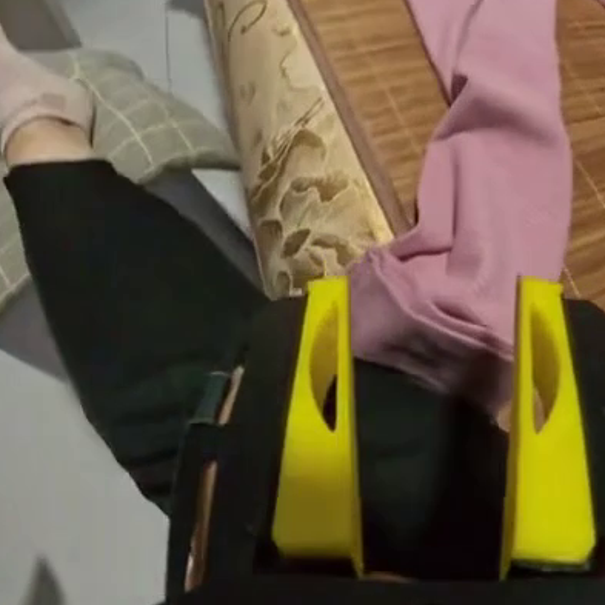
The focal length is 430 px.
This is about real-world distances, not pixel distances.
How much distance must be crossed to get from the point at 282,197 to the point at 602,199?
29.7cm

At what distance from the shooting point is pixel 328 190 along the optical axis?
36.4cm

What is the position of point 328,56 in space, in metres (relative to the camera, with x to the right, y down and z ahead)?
(0.014, -0.248, 0.404)

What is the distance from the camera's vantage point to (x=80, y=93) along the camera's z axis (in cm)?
45.1

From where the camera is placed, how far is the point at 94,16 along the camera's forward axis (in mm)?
1430

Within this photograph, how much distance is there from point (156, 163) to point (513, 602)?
0.478 m

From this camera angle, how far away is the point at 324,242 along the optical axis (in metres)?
0.356

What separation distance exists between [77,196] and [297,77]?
0.234 meters

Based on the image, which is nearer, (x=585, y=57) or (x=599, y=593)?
(x=599, y=593)

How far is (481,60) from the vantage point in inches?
14.90

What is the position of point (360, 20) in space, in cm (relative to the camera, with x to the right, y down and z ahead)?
(4.7, -30.9, 41.9)

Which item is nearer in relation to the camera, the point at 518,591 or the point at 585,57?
the point at 518,591

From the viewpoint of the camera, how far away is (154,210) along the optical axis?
352 mm

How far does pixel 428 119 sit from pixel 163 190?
0.287 m

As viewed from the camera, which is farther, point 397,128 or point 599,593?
point 397,128

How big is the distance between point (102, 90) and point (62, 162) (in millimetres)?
199

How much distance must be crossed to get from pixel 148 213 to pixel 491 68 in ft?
1.155

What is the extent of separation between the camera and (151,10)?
1.370m

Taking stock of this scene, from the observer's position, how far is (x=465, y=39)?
392 millimetres

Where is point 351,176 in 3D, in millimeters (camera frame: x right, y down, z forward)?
(39, -106, 358)

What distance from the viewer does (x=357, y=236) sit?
34.2 centimetres
